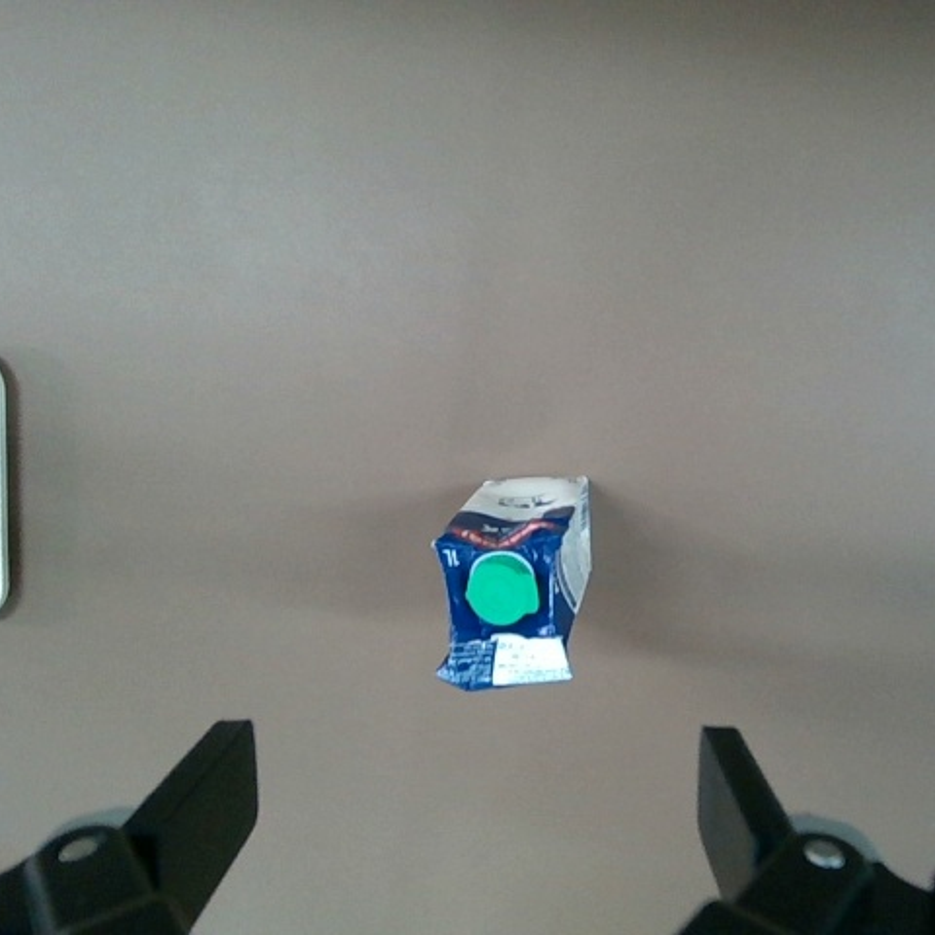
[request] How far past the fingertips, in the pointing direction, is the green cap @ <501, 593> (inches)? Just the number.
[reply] 7.3
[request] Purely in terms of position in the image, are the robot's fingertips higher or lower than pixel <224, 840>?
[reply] higher
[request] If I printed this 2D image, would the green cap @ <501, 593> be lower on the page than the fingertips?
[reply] no
